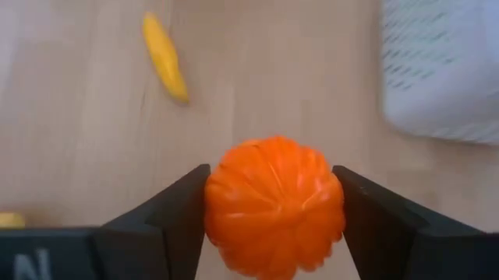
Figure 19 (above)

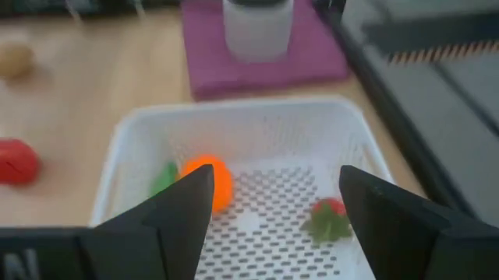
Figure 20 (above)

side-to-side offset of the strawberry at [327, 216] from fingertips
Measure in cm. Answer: Right 6.1 cm.
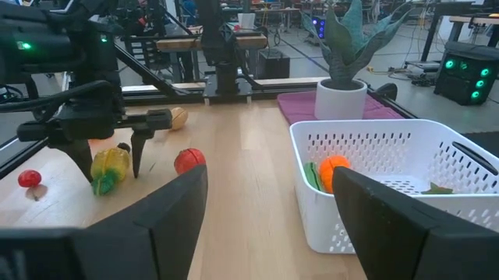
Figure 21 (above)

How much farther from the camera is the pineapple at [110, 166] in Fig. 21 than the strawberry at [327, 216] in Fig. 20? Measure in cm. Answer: 12.5 cm.
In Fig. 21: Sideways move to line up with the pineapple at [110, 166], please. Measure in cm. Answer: Left 20.5 cm.
